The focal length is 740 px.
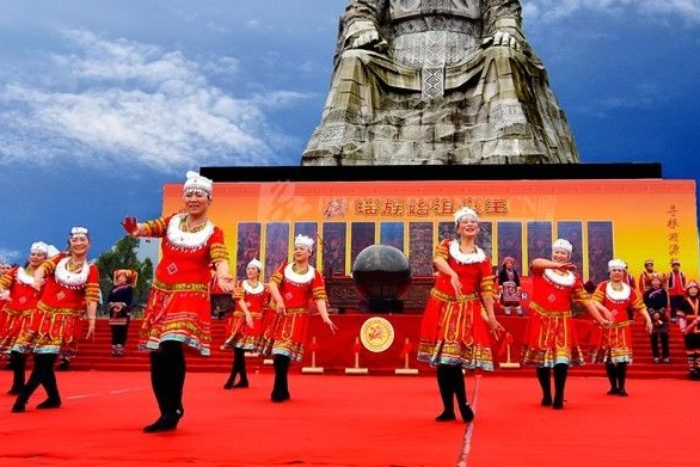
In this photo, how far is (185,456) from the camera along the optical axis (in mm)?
3443

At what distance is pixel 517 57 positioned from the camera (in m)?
18.0

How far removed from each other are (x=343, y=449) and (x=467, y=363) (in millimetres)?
1473

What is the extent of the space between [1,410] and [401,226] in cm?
1236

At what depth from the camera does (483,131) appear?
18.1 metres

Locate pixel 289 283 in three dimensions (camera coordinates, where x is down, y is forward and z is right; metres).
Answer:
(0.45, 6.85, -0.54)

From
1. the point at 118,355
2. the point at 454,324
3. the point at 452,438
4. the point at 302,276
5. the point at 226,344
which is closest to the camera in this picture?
the point at 452,438

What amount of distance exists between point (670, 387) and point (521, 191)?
352 inches

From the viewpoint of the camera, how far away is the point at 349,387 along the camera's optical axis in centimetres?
827

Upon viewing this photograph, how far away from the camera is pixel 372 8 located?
65.7 ft

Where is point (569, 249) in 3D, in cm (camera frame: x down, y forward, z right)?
(13, 620, 188)

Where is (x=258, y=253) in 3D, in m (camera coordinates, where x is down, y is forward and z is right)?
(0.47, 18.04, -2.17)

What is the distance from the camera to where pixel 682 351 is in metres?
11.7

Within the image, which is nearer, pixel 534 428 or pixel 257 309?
pixel 534 428

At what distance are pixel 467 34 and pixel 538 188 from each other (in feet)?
17.4

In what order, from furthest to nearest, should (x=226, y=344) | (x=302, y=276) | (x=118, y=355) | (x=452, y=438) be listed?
(x=118, y=355)
(x=226, y=344)
(x=302, y=276)
(x=452, y=438)

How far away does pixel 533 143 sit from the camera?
57.1 ft

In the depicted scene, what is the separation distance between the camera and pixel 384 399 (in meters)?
6.72

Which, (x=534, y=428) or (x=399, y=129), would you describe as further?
(x=399, y=129)

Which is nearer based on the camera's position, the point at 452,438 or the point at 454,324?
the point at 452,438

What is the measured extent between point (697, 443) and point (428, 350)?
5.74ft

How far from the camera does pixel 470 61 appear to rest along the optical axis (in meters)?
18.7

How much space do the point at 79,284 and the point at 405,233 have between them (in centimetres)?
1175
